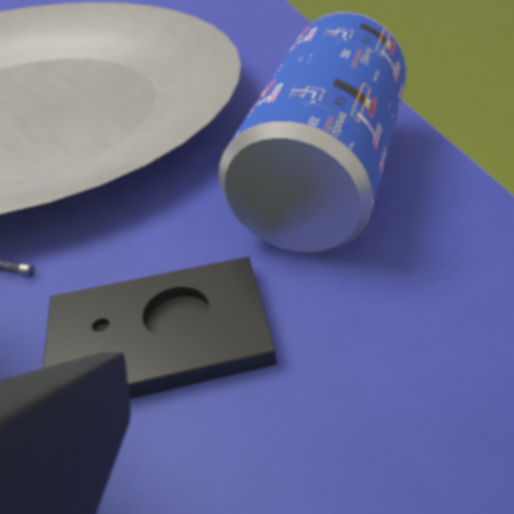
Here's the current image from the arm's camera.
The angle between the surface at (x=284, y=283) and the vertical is 90°.
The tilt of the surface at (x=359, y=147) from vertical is 39°.
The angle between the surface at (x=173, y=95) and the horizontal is 16°.
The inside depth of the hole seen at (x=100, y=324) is 0.4 centimetres.
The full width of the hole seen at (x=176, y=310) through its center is 2.6 centimetres.
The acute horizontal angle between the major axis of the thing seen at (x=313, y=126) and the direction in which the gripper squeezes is 76°.
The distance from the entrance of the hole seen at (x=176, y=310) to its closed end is 0.6 centimetres.
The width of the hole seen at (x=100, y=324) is 0.7 centimetres.
